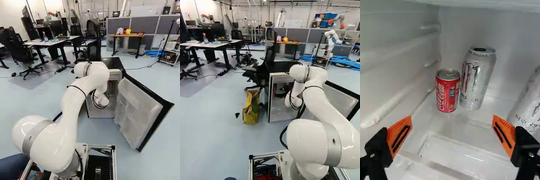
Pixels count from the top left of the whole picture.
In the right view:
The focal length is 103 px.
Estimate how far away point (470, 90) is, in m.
0.24
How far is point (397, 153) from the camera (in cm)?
17.8
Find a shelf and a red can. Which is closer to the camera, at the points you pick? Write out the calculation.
Shelf: at (451, 147), depth ≈ 36.8 cm
Red can: at (447, 91), depth ≈ 22.2 cm
Compare the depths: 22.2 < 36.8
Answer: red can
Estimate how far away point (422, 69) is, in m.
0.26
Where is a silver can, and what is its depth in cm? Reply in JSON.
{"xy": [478, 79], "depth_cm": 21.8}
